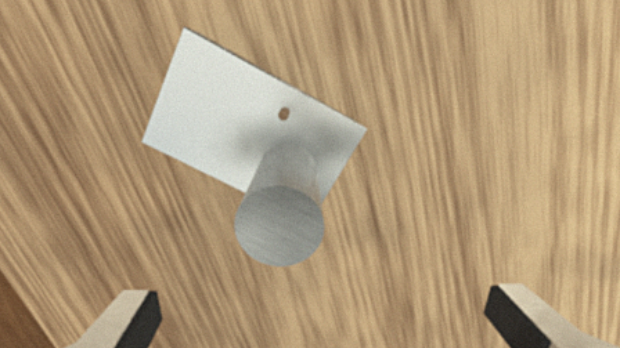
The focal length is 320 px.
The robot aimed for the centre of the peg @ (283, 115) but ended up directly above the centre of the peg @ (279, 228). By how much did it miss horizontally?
1.2 in

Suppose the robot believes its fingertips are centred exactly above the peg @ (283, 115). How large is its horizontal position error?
1.8 in

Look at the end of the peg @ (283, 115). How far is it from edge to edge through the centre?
0.2 in

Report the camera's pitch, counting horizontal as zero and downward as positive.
73°

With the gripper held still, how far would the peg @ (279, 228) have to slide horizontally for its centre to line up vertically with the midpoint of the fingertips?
0.8 in

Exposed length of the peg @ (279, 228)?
2.6 in

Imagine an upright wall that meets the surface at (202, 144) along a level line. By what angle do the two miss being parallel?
90°

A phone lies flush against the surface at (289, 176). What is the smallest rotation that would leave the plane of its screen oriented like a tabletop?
90°

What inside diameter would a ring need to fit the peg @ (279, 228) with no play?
1.2 in

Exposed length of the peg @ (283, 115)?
0.5 in

